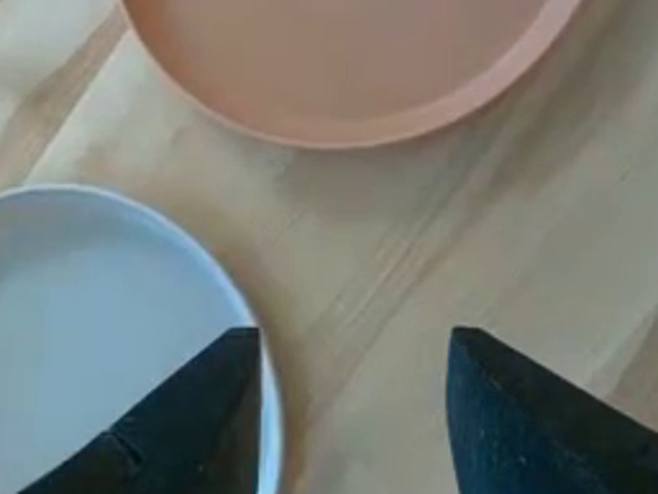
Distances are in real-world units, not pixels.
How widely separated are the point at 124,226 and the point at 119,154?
0.102 ft

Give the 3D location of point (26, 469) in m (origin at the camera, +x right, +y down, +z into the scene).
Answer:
(-0.129, 0.094, 0.348)

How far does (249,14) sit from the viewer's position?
1.051 feet

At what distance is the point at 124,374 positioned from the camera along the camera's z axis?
0.336 meters

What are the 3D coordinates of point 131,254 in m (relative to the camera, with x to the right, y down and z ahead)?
(-0.080, 0.003, 0.333)

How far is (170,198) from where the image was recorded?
1.085ft

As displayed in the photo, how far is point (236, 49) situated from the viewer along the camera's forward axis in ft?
1.052

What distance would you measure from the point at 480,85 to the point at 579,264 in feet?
0.237

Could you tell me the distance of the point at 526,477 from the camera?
0.081 m

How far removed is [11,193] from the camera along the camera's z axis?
32.5 cm

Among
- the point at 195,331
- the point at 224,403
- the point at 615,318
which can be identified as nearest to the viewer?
the point at 224,403

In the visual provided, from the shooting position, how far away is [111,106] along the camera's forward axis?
33.6 cm

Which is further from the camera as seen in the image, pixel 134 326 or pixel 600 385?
pixel 134 326

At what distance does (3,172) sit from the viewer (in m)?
0.350

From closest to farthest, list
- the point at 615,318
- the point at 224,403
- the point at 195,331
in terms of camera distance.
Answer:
the point at 224,403
the point at 615,318
the point at 195,331

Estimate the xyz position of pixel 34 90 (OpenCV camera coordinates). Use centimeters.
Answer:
(-12.5, -6.6, 34.5)

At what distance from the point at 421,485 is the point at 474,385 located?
0.228 m

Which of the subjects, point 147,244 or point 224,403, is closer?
point 224,403

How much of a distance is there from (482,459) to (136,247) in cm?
25.9

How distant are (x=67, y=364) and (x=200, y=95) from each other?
127 mm

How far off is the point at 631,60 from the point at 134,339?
8.46 inches

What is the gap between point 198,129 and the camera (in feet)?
1.073

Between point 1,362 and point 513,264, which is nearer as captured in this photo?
point 513,264
